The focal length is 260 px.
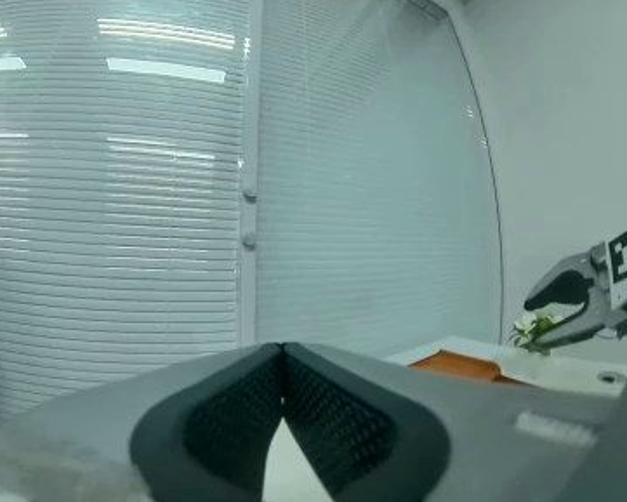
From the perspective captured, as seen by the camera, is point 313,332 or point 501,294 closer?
point 313,332

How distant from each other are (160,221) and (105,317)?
237mm

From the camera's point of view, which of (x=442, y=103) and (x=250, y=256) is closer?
(x=250, y=256)

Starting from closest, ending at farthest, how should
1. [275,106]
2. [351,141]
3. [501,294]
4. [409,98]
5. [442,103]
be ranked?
1. [275,106]
2. [351,141]
3. [409,98]
4. [442,103]
5. [501,294]

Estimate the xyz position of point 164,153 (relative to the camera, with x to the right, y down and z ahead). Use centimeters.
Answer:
(-32.0, -20.5, 47.8)

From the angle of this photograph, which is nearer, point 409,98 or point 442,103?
point 409,98

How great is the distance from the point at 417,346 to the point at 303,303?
0.436 metres

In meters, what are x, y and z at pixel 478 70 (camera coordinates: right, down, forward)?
(0.864, -0.847, 1.038)

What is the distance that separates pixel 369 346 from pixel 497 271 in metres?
0.702

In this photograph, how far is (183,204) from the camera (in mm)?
504

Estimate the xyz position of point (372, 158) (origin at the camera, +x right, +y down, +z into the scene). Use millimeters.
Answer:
(178, -263, 734)

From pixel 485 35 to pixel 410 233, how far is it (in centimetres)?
126.8

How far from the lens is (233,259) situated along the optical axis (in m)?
0.555

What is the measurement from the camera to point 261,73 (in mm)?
577

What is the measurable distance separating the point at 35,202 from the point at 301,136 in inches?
25.66

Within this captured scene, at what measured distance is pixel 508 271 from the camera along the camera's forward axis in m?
1.035

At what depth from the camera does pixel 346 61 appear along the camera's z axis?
0.701 metres

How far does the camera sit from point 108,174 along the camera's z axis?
16.87 inches

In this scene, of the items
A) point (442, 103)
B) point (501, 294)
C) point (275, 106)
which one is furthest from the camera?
point (501, 294)

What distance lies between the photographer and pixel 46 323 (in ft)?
1.257

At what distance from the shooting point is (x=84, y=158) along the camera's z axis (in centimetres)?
40.1

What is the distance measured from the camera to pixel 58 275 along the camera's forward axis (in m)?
0.394

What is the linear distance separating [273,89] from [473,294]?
3.230 ft
